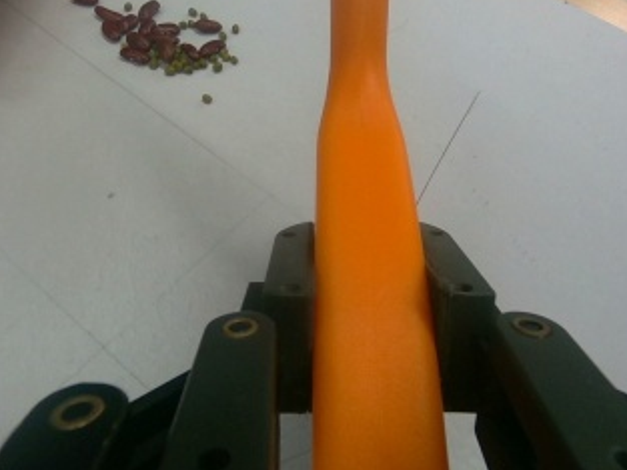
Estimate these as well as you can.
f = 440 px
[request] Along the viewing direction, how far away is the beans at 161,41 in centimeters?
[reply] 23.6
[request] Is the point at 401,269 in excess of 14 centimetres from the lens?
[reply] nope
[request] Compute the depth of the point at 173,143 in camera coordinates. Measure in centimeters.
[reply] 20.9
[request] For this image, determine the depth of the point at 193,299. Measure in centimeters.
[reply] 17.2
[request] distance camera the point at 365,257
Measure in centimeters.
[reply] 8.8
